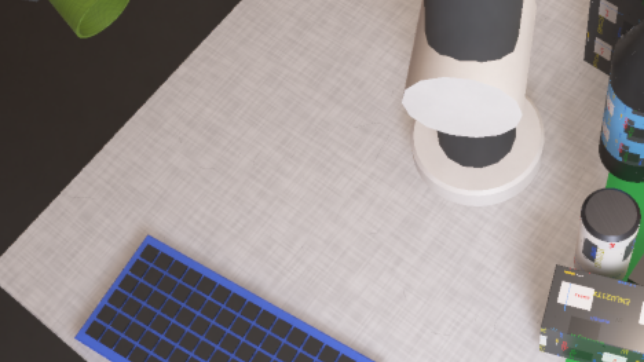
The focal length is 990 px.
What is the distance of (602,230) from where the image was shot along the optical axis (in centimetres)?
87.1

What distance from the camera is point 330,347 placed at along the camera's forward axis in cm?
99.4

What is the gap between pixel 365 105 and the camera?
112.5cm

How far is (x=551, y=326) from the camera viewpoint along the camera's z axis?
2.947ft

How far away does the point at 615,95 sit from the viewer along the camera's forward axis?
0.907m
